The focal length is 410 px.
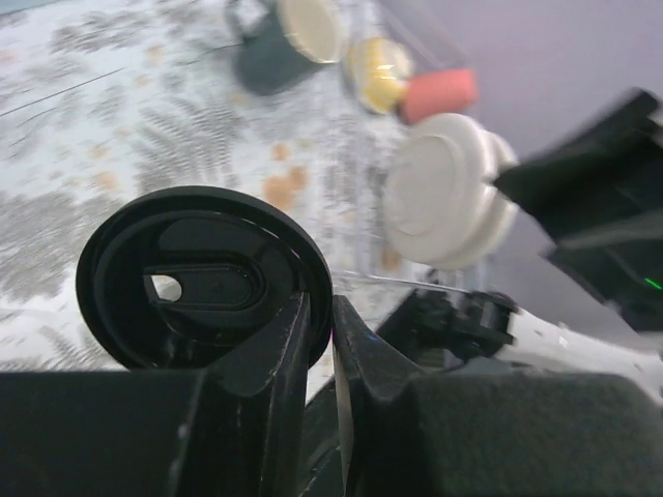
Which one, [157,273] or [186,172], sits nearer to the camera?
[157,273]

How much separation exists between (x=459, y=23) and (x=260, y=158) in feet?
1.449

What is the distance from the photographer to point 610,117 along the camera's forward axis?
0.856 ft

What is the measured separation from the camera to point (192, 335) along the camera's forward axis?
6.32 inches

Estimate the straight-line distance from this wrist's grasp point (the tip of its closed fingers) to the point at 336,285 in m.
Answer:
0.400

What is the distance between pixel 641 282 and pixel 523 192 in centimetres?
8.6

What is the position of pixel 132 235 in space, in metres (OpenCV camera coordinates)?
(-0.062, -0.005, 0.131)

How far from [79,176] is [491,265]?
2.508ft

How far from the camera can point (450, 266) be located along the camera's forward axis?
0.529 meters

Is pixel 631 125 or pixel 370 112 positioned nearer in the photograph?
pixel 631 125

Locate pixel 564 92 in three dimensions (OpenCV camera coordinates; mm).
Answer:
(377, -250, 628)

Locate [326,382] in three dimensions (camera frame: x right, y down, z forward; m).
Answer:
(0.004, 0.165, 0.516)

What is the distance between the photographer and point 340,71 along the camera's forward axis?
23.82 inches

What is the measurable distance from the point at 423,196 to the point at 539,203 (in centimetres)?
26.0

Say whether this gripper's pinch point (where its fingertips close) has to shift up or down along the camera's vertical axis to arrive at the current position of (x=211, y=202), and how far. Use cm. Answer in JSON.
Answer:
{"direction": "up", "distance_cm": 3.3}

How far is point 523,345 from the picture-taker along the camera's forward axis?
0.522 meters

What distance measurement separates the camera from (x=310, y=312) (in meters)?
0.143

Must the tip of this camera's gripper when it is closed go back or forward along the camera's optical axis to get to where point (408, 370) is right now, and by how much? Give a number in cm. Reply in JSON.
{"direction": "back", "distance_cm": 7.2}

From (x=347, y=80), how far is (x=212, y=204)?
55.0cm

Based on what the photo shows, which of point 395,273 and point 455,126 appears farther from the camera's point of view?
point 395,273

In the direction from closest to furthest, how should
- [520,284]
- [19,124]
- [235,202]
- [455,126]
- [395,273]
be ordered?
[235,202]
[19,124]
[455,126]
[395,273]
[520,284]

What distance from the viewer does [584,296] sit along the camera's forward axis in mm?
764

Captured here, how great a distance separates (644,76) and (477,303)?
1.308 feet

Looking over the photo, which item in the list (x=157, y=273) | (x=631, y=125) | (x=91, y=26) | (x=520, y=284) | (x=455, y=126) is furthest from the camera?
(x=520, y=284)

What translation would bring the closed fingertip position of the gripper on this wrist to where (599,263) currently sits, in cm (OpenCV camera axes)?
(16.0, -1.2, 8.2)

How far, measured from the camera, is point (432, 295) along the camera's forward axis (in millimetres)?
666

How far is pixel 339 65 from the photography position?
60.6 centimetres
